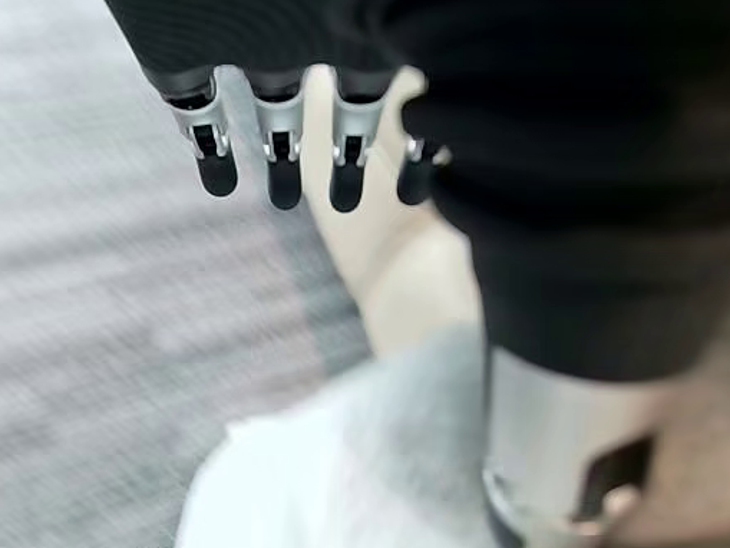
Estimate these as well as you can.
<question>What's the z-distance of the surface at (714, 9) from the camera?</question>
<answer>1.7 in</answer>
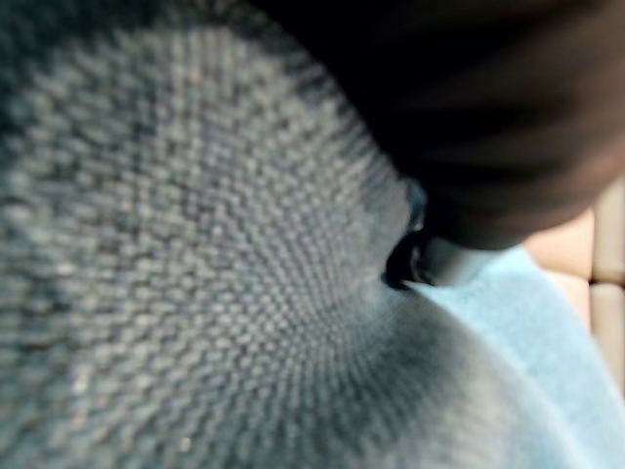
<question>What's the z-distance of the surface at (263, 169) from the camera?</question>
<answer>2.4 in</answer>
